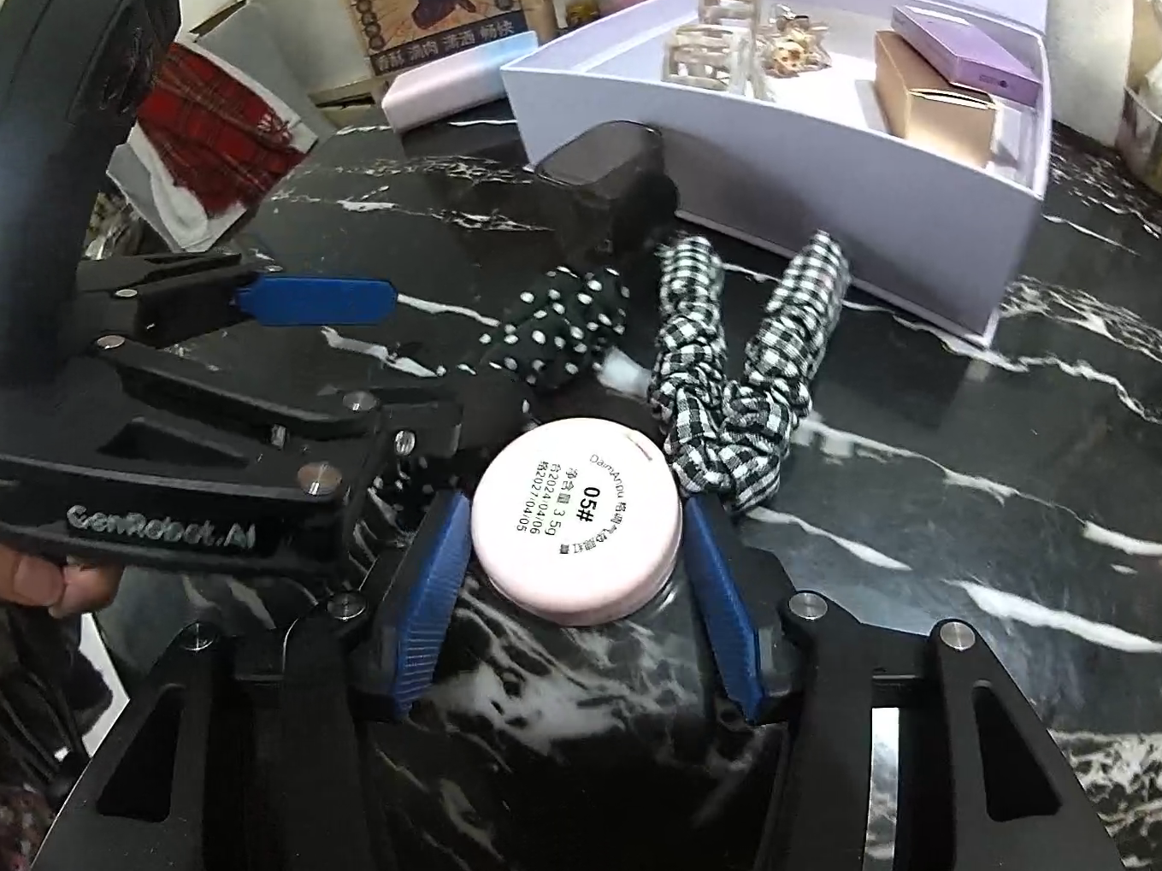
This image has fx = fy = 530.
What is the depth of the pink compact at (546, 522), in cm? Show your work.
Real size ≈ 4.8 cm
Opposite edges: (471, 522), (681, 522)
Size in pixels = 681 − 471 = 210 px
Distance from the camera = focal length × real size / size in pixels = 530 × 4.8 / 210 = 12.1 cm
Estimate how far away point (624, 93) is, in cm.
17.9
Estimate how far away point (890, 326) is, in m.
0.151
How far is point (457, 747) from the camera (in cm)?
10.3
